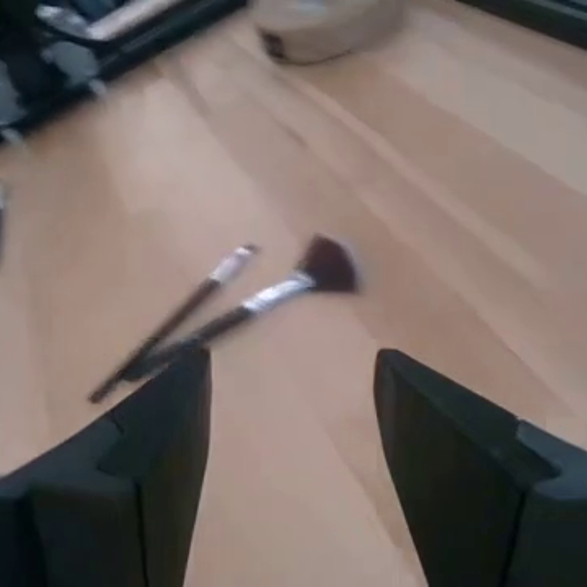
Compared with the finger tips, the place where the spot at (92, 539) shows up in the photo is lower.
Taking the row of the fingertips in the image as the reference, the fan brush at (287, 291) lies above it.
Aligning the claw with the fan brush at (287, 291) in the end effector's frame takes 1.6 cm right and 5.3 cm down.
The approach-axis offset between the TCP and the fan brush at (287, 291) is 20.3 cm.
